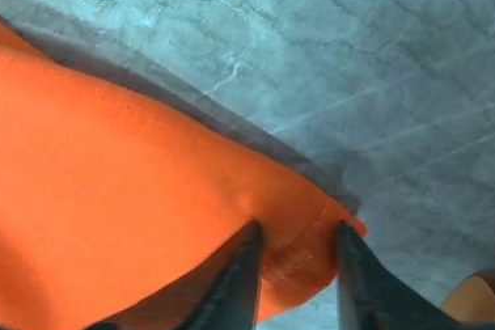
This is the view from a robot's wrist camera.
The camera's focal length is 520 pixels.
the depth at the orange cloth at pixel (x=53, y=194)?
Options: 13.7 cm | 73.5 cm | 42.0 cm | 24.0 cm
13.7 cm
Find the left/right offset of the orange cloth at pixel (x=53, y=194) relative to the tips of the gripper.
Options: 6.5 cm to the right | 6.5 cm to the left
6.5 cm to the left
